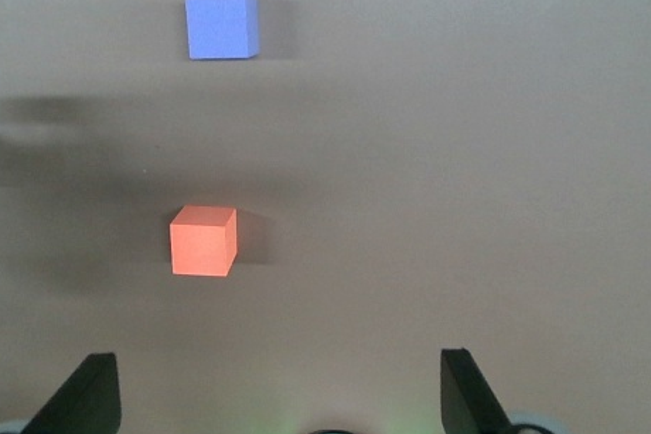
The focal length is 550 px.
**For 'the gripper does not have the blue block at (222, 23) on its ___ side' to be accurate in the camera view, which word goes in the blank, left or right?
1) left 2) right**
2)

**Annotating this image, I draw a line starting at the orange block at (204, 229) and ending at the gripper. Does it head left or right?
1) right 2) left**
1)

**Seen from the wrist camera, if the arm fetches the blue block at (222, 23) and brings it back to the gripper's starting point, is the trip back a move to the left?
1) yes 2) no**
2)

